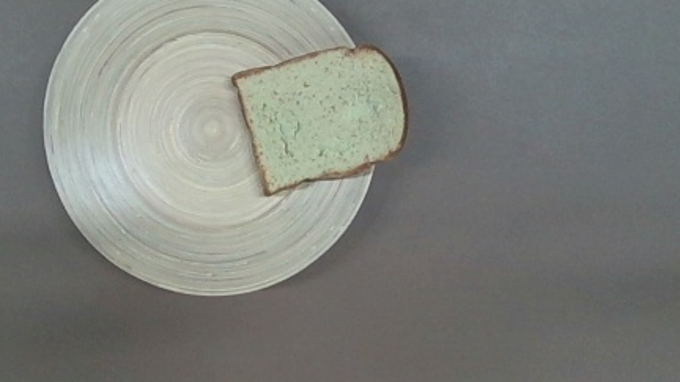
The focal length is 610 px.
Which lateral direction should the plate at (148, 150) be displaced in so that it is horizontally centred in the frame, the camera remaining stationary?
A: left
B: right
B

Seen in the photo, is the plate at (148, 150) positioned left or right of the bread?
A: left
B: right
A

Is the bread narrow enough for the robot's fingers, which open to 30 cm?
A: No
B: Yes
B

